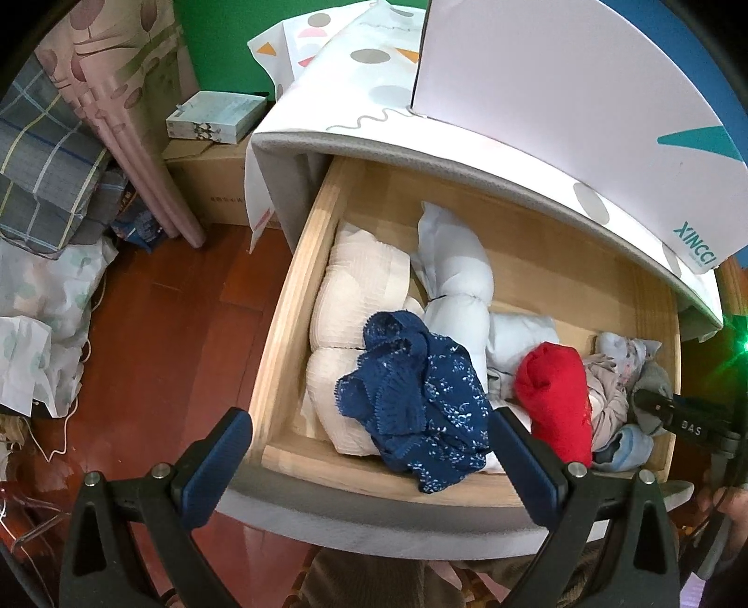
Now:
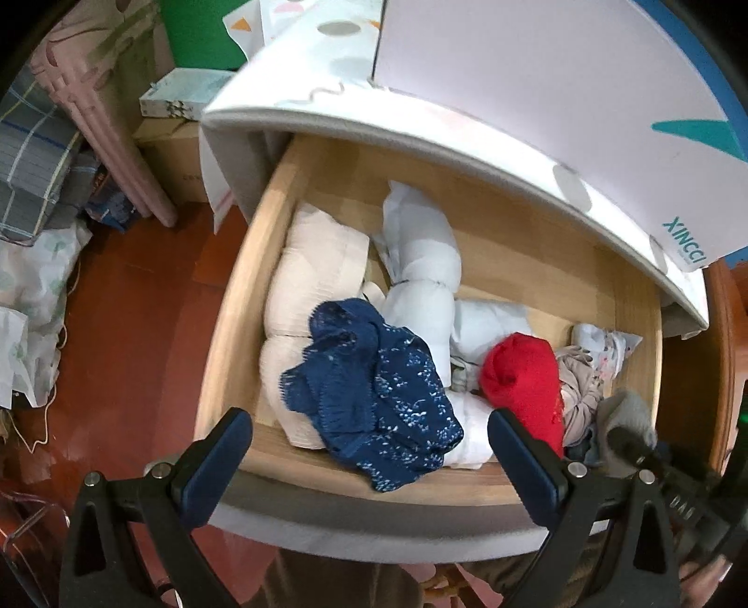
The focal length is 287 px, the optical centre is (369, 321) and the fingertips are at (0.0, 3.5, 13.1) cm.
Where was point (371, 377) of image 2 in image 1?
[421, 383]
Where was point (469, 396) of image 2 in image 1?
[503, 403]
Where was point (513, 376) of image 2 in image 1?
[546, 380]
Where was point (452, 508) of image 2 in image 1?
[493, 508]
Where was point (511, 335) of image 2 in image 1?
[541, 344]
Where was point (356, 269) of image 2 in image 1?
[400, 284]
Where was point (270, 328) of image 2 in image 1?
[317, 341]
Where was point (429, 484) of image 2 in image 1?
[472, 486]
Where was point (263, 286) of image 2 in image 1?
[310, 301]
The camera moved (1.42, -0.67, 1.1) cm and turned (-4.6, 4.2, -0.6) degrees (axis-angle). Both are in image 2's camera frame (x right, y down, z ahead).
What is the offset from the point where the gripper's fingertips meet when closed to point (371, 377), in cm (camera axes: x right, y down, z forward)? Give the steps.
Same point in image 1: (421, 383)
Lens distortion: small
With the camera's turn undone = (421, 383) rotated by (4.6, -4.2, 0.6) degrees = (398, 359)
Parallax in x = 398 - 371 = 27 px
Pixels from centre = 398 - 369 = 29 px
Depth = (focal length · move right - pixels from centre · move ahead) / parallax = (287 · 1.42 - 29 · 1.1) / 27 = (407.54 - 31.9) / 27 = 375.64 / 27 = 13.9 cm
Right of the camera = (x - centre x) · depth / focal length = (371 - 369) · 13.9 / 287 = 0.1 cm
Down from the camera = (y - centre y) · depth / focal length = (377 - 321) · 13.9 / 287 = 2.7 cm
From the fingertips = (right, down, depth) - fingertips = (0.1, 2.7, 13.9) - (0.0, 3.5, 13.1) = (0.1, -0.8, 0.8) cm
Is that point where the fingertips would close? maybe
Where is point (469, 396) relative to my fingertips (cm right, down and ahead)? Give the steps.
Same point in image 1: (503, 403)
Lens distortion: too large to triangulate
Estimated depth ≈ 19.0 cm
Right of the camera ≈ 7.0 cm
Down from the camera ≈ 5.3 cm
From the fingertips = (right, down, depth) - fingertips = (7.0, 5.3, 19.0) - (0.0, 3.5, 13.1) = (7.0, 1.8, 5.9) cm
Is that point where the fingertips would close? no
